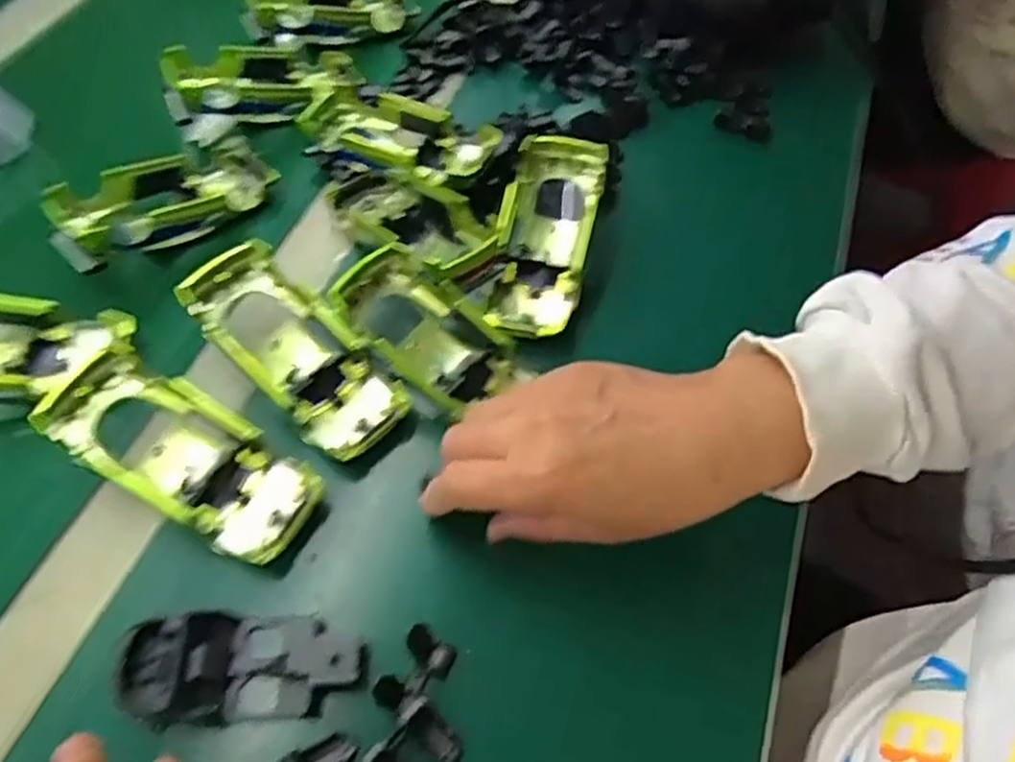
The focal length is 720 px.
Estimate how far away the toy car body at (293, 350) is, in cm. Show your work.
Endpoints: (209, 260), (382, 439)
Actual size ≈ 13.6 cm
Size in pixels = √((382 − 209)² + (439 − 260)²) = 249 px
Distance = focal length × actual size ÷ size in pixels = 720 × 13.6 ÷ 249 = 39.3 cm
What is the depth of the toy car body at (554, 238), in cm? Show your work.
Endpoints: (566, 136), (521, 337)
Actual size ≈ 12.4 cm
Size in pixels = √((566 − 521)² + (337 − 136)²) = 206 px
Distance = focal length × actual size ÷ size in pixels = 720 × 12.4 ÷ 206 = 43.3 cm
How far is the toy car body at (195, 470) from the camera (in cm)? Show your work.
Endpoints: (72, 380), (304, 526)
Actual size ≈ 13.7 cm
Size in pixels = √((304 − 72)² + (526 − 380)²) = 274 px
Distance = focal length × actual size ÷ size in pixels = 720 × 13.7 ÷ 274 = 36.0 cm
